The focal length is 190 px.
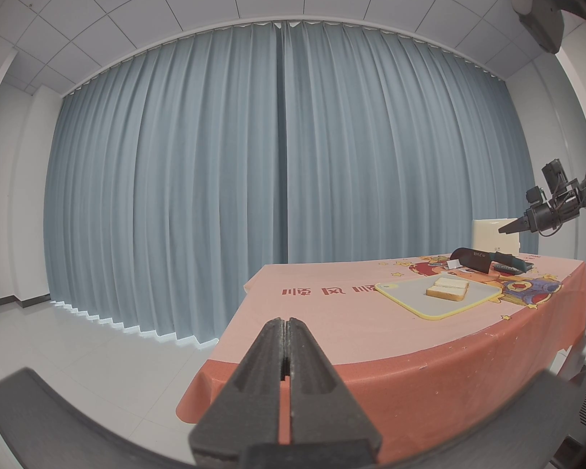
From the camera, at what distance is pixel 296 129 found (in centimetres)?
116.9

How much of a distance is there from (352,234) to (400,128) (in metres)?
0.919

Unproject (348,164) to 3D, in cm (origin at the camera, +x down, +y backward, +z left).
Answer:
(-47.2, -121.2, -38.5)

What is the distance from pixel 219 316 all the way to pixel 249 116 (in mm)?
1447

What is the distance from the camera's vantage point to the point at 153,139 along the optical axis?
3.735ft

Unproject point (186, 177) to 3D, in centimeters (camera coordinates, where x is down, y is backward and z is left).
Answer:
(-40.4, -117.6, 75.4)

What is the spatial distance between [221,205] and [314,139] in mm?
775

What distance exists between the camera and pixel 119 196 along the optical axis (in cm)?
115.5

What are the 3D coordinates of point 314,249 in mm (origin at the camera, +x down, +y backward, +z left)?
(99, -1215, -137)

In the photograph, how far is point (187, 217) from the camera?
118.8 centimetres

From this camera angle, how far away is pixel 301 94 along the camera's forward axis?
117.8 cm

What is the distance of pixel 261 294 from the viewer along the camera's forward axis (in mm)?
413

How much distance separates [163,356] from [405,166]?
7.364 ft

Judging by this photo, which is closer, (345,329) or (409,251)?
(345,329)

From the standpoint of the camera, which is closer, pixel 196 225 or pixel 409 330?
pixel 409 330

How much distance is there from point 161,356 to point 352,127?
2.171 m

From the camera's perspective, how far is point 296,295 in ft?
1.324

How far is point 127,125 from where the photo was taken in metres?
1.120

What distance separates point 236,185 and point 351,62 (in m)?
1.429

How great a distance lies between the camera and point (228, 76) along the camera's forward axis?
44.91 inches
